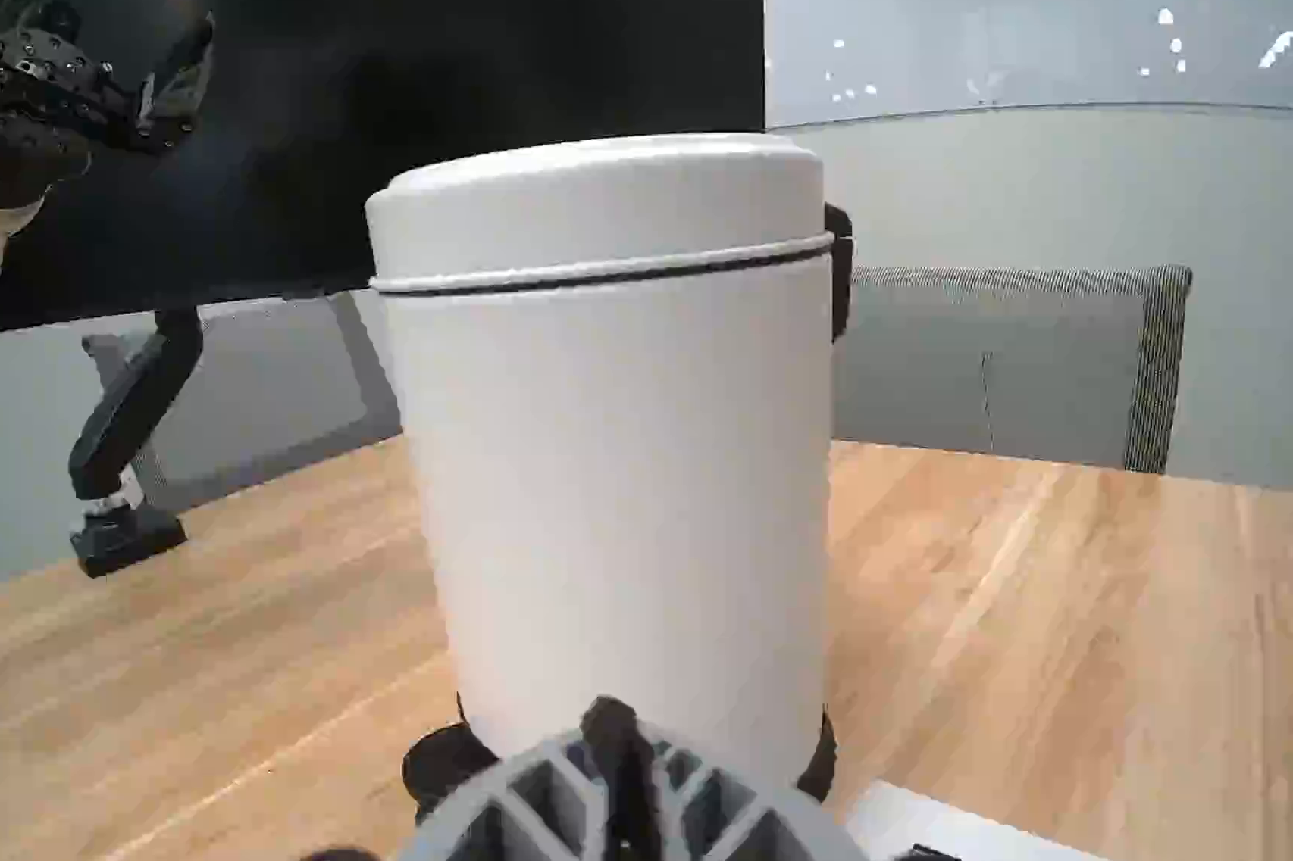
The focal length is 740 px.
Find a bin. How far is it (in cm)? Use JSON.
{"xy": [615, 466], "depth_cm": 22.3}
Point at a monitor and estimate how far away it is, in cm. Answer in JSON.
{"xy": [469, 4], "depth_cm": 46.7}
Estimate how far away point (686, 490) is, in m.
0.230
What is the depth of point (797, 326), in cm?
23.1
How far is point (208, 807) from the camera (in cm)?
35.0
